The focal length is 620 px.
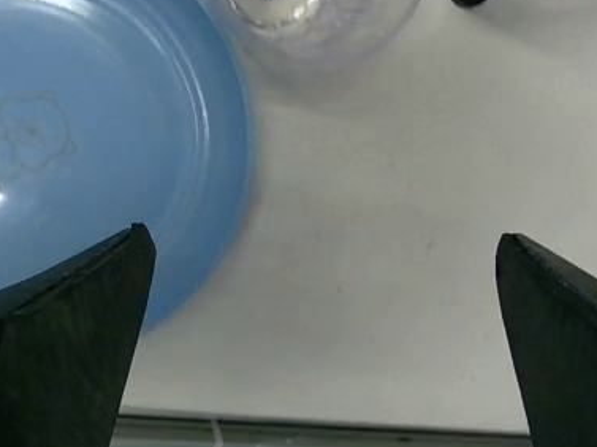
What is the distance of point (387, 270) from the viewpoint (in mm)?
350

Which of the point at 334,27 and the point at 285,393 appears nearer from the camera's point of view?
the point at 334,27

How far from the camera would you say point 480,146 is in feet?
1.146

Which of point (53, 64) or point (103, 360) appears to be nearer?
point (103, 360)

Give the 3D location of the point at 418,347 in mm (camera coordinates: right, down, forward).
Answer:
(71, 73, 367)

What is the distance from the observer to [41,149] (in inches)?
11.12

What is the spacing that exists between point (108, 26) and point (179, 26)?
0.102ft

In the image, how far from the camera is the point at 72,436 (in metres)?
0.115

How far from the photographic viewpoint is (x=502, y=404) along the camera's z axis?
395mm

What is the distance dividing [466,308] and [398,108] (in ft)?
0.423

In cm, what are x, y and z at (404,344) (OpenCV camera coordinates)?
(6.2, 7.0, 36.4)

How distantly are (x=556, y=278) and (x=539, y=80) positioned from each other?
0.277 meters

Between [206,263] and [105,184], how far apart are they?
0.194 feet

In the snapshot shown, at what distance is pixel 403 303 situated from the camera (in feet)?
1.175

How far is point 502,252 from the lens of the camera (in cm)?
14.4

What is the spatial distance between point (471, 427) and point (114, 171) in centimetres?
26.5

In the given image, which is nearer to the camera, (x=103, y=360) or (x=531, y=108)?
(x=103, y=360)

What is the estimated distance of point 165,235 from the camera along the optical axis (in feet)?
0.991

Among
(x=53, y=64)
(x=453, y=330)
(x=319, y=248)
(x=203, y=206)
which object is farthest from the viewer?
(x=453, y=330)

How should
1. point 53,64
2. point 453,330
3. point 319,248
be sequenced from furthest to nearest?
1. point 453,330
2. point 319,248
3. point 53,64

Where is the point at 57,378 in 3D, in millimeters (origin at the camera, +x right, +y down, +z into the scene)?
(-40, 25, 108)

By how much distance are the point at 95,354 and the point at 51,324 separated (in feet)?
0.066

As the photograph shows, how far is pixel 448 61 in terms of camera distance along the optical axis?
1.089ft
